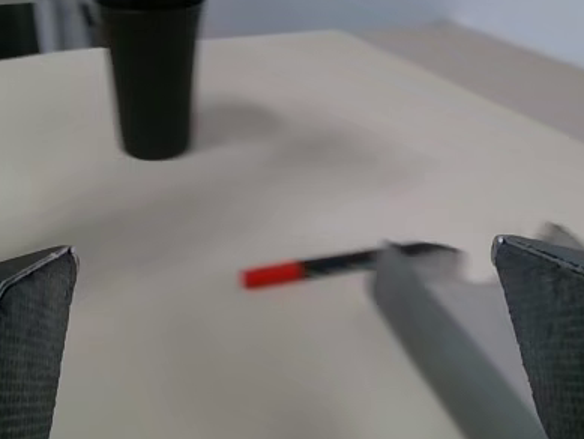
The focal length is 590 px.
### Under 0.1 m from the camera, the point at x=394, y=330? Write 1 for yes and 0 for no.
0

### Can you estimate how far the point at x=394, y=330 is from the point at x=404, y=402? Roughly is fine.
Approx. 0.05 m.

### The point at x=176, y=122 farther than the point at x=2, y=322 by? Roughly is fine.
Approx. 0.38 m.

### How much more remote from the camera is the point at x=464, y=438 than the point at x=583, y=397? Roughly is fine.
Approx. 0.18 m.

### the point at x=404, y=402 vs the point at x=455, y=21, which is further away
The point at x=455, y=21.

